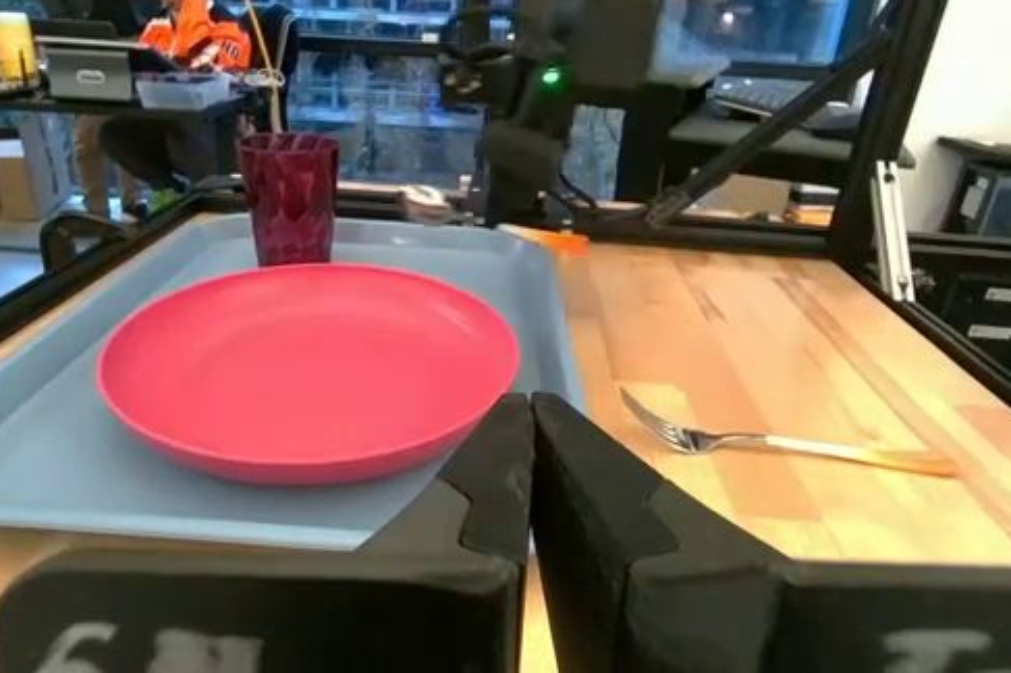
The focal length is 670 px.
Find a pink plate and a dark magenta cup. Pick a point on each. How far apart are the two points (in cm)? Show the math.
Pink plate: pixel (297, 372), depth: about 46.0 cm
Dark magenta cup: pixel (287, 160), depth: about 57.8 cm
Gap in the image plane: about 17.4 cm
Depth gap = 57.8 - 46.0 = 11.8 cm
Total distance = sqrt(gap in the image plane^2 + depth gap^2) = sqrt(17.4^2 + 11.8^2) = 21.0 cm
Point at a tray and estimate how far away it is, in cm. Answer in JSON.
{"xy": [21, 458], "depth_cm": 36.3}
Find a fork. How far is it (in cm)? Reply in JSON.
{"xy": [690, 441], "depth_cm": 42.0}
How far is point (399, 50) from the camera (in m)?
3.307
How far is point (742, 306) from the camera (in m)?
0.630
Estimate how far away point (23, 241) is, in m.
2.892
